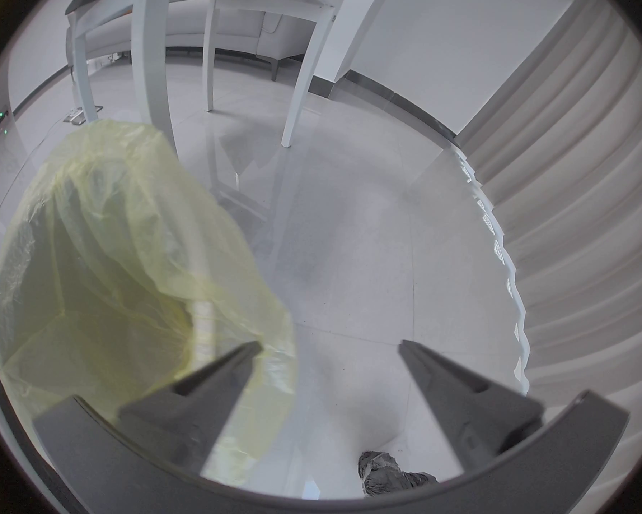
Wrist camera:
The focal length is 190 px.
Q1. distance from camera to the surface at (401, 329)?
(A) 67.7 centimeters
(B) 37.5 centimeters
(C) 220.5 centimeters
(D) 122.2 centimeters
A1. B

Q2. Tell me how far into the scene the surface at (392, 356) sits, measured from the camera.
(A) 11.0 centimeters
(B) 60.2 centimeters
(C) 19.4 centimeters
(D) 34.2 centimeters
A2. D

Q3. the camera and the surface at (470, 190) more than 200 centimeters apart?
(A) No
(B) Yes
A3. A

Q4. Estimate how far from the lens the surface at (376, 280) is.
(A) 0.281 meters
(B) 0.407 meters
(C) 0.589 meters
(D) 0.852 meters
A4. B

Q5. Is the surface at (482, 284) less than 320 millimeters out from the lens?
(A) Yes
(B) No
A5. B

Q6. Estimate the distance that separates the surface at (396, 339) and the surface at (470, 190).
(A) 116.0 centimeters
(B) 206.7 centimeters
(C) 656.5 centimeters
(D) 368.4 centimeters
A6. A

